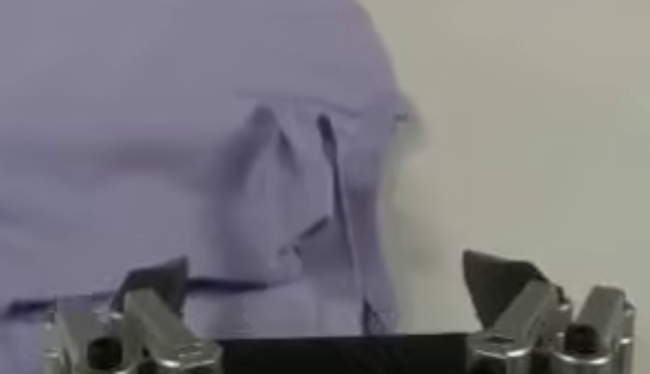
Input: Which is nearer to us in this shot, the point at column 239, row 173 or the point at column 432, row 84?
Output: Closer: the point at column 239, row 173
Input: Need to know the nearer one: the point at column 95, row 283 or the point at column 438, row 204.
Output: Closer: the point at column 95, row 283
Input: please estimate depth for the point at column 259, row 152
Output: Roughly 12.3 inches from the viewpoint.
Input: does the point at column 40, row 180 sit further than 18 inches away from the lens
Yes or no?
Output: No.
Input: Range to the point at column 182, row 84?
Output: The depth is 14.0 inches.
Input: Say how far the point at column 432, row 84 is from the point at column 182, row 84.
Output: Estimated: 5.2 inches.
